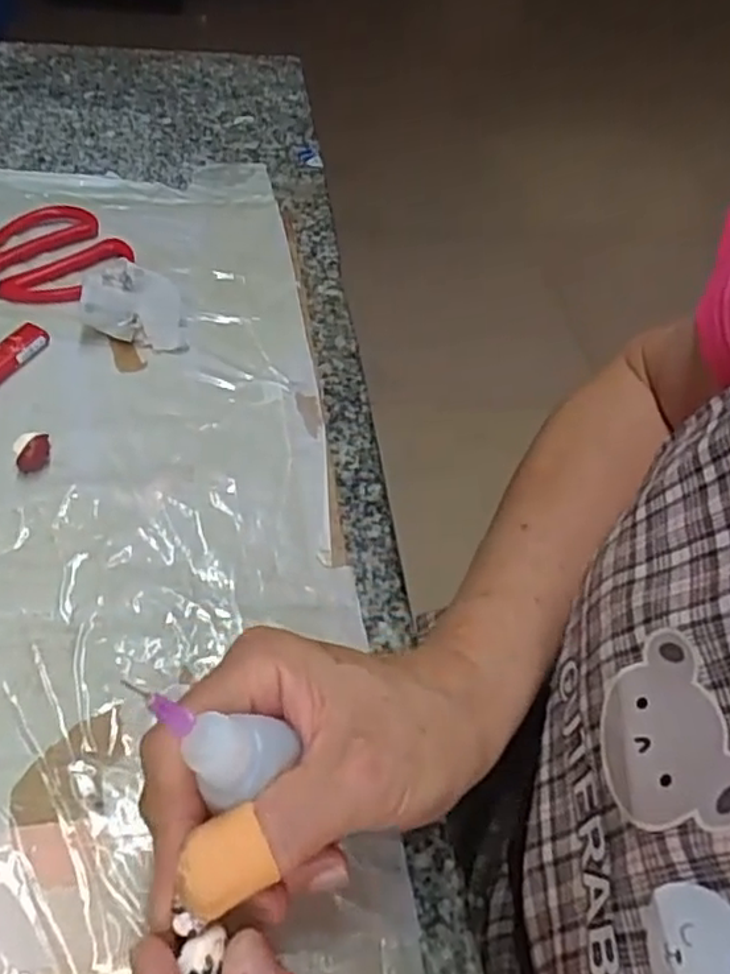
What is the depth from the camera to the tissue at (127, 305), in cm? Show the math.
Opposite edges: (80, 305), (182, 305)
Physical size parallel to the image plane ≈ 5.9 cm
Apparent size = 182 − 80 = 102 px
Focal length ≈ 770 px
Distance = focal length × physical size / apparent size = 770 × 5.9 / 102 = 44.5 cm
